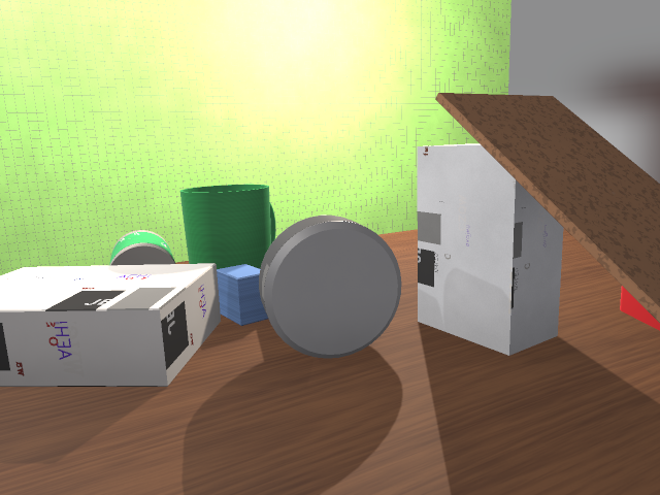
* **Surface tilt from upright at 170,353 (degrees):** 0
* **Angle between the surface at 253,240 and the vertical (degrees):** 2
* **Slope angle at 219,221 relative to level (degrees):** 89
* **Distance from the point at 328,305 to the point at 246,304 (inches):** 4
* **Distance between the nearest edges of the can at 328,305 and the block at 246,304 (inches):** 2
